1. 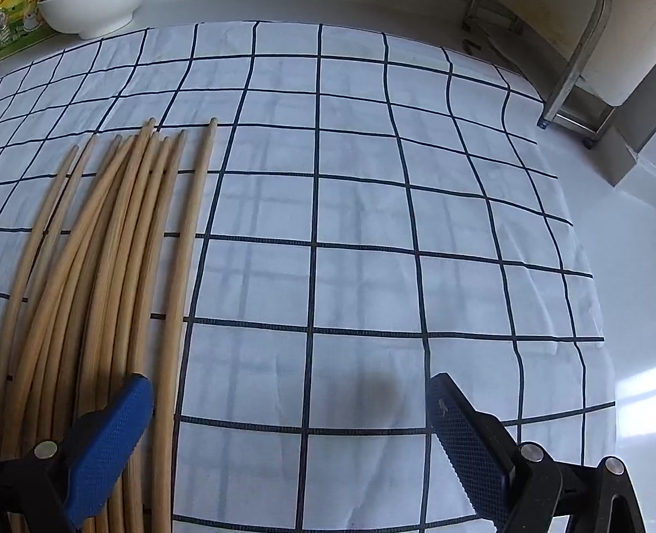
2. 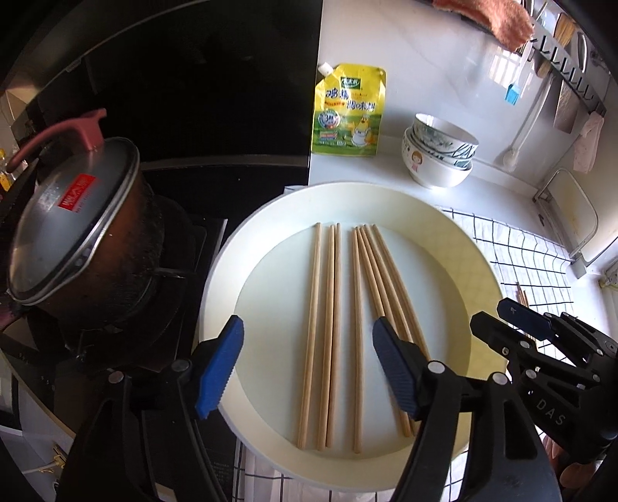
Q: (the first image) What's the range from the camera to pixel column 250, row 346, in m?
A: Around 0.122 m.
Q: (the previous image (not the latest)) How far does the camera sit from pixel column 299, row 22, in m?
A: Around 0.204 m.
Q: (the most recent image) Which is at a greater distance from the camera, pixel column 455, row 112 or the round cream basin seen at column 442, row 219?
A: Pixel column 455, row 112.
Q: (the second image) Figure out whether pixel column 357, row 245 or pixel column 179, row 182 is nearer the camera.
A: Pixel column 357, row 245.
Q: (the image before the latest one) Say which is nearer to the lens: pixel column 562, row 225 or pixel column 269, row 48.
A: Pixel column 562, row 225.
